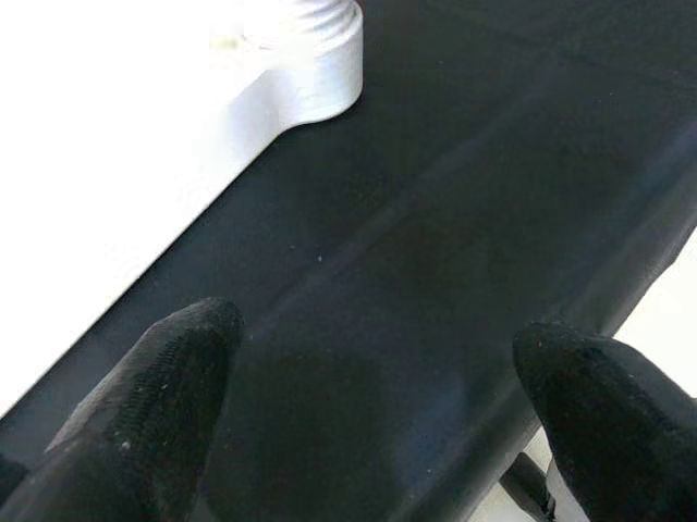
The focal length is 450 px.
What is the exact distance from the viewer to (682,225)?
187 millimetres

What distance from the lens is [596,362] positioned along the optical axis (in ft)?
0.25

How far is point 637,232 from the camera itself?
0.18 m

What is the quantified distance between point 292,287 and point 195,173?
0.204 feet

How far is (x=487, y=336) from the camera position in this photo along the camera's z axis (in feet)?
0.52

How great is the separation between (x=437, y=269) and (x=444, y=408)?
0.05 meters

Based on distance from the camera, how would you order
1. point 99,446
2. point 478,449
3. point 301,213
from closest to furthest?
point 99,446, point 478,449, point 301,213

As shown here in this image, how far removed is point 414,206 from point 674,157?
120mm

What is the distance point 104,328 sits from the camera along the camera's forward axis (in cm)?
16.4

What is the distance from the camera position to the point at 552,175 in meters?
0.20

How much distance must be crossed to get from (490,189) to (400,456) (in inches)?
4.63

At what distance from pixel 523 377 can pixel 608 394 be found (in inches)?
1.04

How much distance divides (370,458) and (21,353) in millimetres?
118

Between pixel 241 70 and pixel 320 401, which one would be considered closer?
pixel 320 401

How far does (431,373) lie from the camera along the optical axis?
15.1 cm

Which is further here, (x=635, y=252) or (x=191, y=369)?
(x=635, y=252)

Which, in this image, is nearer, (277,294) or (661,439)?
(661,439)

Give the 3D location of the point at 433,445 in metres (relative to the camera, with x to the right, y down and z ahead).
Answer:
(0.026, 0.058, 0.138)

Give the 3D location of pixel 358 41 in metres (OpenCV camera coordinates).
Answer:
(0.004, -0.100, 0.201)

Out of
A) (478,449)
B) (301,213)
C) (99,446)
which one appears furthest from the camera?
(301,213)

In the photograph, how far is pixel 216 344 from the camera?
0.276 ft

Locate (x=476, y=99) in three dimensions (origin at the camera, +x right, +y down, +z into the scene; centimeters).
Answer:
(6.6, -8.4, 23.0)

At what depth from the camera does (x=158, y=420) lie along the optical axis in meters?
0.06
